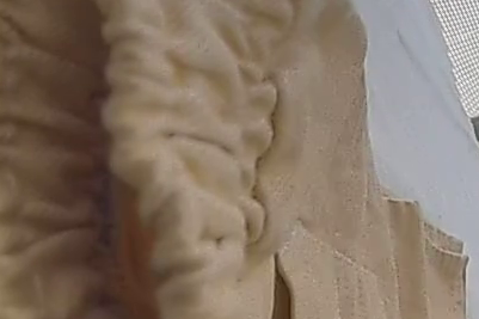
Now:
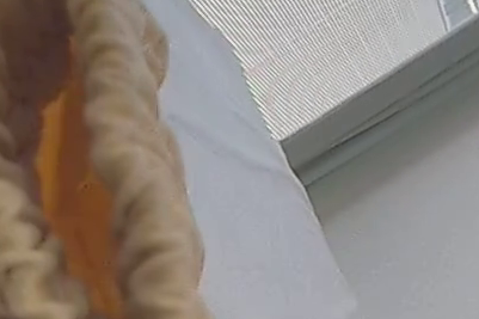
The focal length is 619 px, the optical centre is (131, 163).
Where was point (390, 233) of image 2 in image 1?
out of view
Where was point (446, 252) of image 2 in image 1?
out of view
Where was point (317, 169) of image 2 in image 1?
out of view
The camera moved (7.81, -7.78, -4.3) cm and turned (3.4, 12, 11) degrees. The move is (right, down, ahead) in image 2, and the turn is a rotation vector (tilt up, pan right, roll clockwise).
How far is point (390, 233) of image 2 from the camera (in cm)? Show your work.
Same point in image 1: out of view, so can't triangulate
Depth ~ 205.5 cm
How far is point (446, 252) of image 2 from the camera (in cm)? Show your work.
Same point in image 1: out of view, so can't triangulate
Depth ~ 194.0 cm
